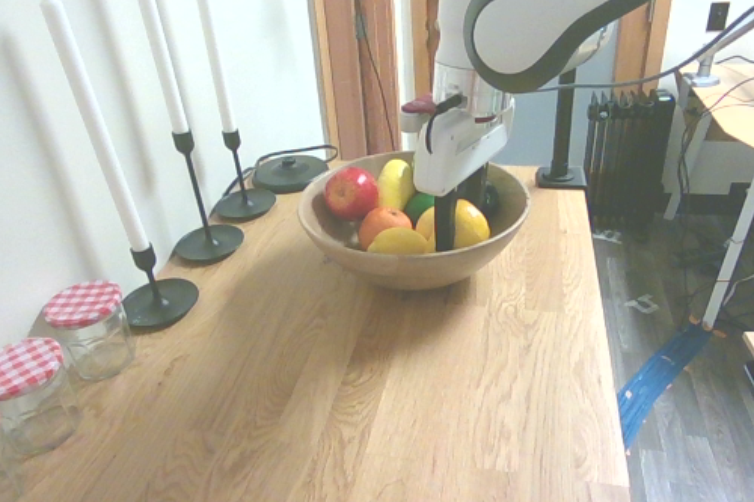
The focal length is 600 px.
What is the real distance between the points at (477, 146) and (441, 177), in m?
0.089
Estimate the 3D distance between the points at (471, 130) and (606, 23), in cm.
20.6
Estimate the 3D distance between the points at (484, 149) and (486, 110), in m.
0.075
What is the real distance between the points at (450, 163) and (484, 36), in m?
0.154
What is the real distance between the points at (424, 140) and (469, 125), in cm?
6.1
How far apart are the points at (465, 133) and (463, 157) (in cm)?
2.8
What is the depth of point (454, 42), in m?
0.612
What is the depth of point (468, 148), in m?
0.651
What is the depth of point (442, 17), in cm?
61.2
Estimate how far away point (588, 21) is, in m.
0.461
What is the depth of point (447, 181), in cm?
62.1
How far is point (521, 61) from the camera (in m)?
0.489
